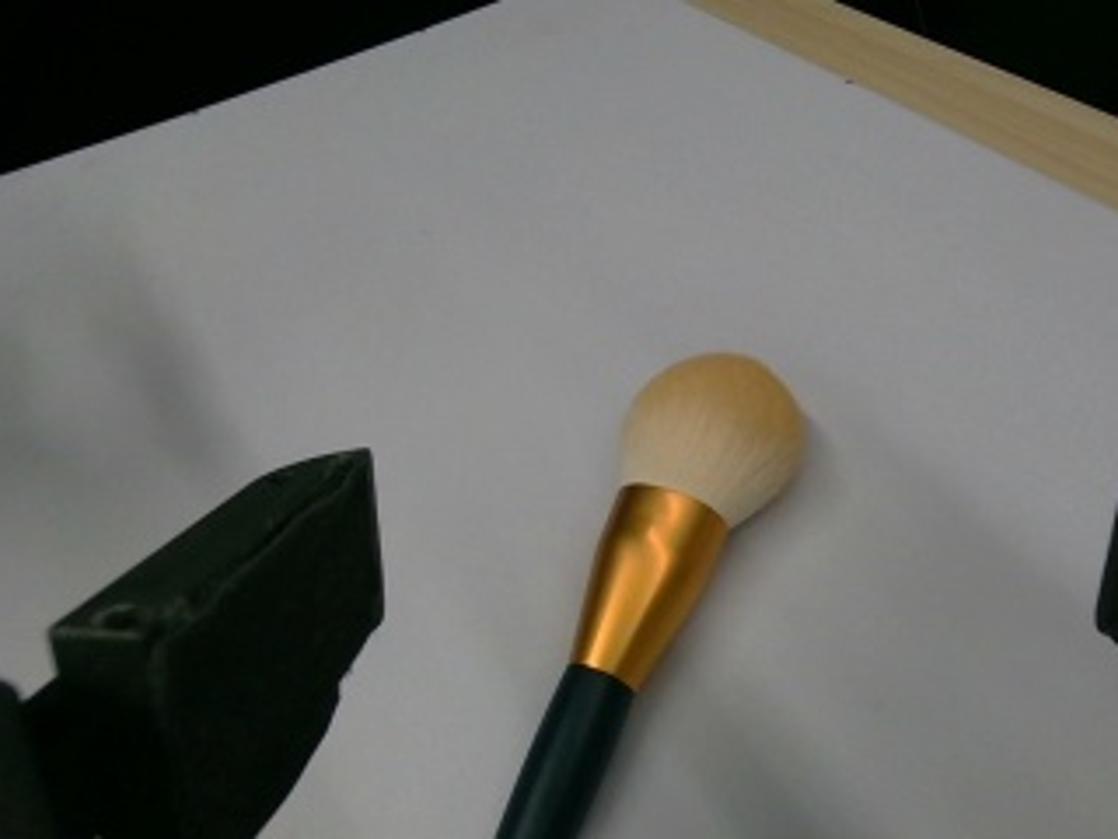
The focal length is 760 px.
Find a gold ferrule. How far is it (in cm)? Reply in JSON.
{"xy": [662, 543], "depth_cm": 18.0}
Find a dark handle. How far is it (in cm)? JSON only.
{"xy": [585, 721], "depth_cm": 16.1}
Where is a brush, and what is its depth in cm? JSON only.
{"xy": [710, 428], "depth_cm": 19.1}
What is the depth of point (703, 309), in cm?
26.0
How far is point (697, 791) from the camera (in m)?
0.165
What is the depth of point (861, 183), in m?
0.298
